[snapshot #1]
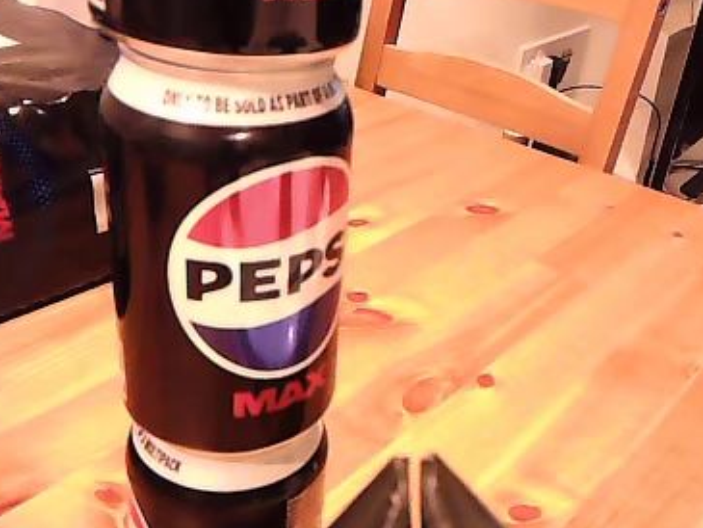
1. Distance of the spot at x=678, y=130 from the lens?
1306 mm
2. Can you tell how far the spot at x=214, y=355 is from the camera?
228 mm
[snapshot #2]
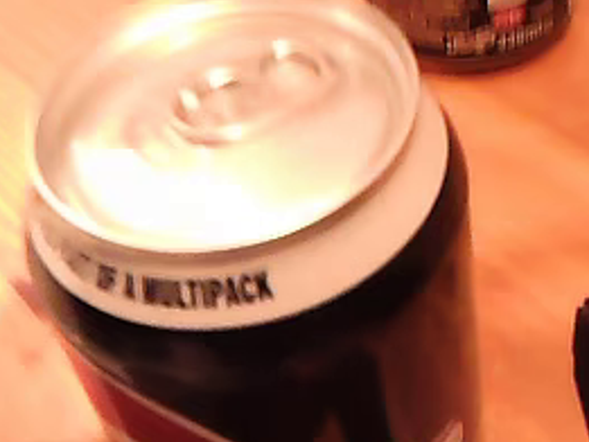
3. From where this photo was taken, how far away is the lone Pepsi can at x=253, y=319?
123 mm
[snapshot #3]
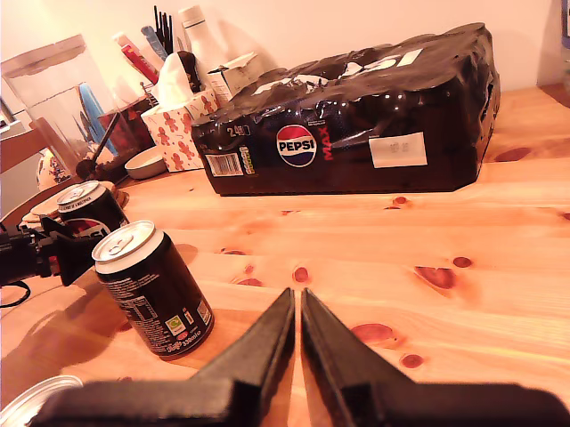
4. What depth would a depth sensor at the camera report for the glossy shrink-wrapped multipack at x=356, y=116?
455 mm
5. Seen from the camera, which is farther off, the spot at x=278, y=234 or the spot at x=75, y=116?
the spot at x=75, y=116
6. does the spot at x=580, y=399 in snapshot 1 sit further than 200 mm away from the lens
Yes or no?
yes
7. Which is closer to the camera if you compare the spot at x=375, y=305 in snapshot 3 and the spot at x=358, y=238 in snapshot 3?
the spot at x=375, y=305 in snapshot 3
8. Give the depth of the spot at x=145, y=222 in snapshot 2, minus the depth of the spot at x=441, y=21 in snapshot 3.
-499 mm
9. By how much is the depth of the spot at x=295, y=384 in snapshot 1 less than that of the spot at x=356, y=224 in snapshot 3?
211 mm
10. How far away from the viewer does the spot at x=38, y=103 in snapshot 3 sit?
807 mm
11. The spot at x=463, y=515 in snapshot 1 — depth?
108 mm
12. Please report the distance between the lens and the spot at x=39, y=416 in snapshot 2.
246 mm
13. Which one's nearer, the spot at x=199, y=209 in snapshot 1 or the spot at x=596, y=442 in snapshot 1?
the spot at x=199, y=209 in snapshot 1
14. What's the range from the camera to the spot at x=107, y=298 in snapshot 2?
126 mm
